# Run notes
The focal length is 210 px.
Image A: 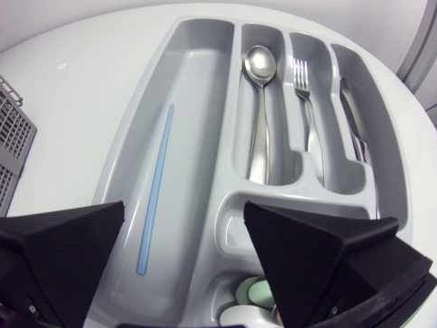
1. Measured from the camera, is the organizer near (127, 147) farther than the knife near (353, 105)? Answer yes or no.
No
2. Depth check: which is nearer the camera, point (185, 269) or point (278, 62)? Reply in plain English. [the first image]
Point (185, 269) is nearer.
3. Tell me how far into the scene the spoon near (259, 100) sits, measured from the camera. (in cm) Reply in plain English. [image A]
It's about 22.5cm away.
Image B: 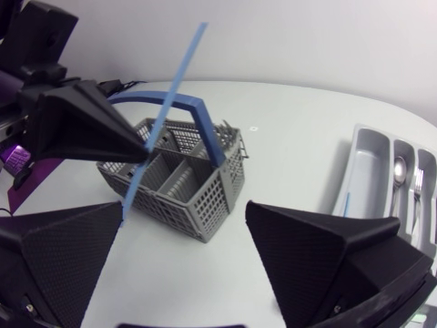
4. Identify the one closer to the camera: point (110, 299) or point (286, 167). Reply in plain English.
That would be point (110, 299).
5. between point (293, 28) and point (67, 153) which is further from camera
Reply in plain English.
My answer is point (293, 28).
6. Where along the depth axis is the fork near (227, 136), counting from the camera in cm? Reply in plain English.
I'd estimate 31.1cm.
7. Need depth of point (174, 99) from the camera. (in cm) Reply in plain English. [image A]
The depth is 23.2cm.
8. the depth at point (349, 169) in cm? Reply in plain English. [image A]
16.9cm or so.
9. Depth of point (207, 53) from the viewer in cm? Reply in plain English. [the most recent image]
I'd estimate 70.7cm.
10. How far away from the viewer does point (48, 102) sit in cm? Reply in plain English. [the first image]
I'd estimate 23.2cm.
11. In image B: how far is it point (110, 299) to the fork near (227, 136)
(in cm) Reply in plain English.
That's roughly 32.8cm.
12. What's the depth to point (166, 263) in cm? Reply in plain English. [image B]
Estimated at 29.5cm.
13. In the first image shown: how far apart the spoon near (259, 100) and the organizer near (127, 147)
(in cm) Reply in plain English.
Somewhere around 15.1cm.
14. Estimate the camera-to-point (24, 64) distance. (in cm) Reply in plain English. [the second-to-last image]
30.3cm, roughly.
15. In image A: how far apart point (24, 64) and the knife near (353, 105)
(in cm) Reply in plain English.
~70.4cm
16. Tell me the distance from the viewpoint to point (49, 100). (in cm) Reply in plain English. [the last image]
Maybe 8.5cm.
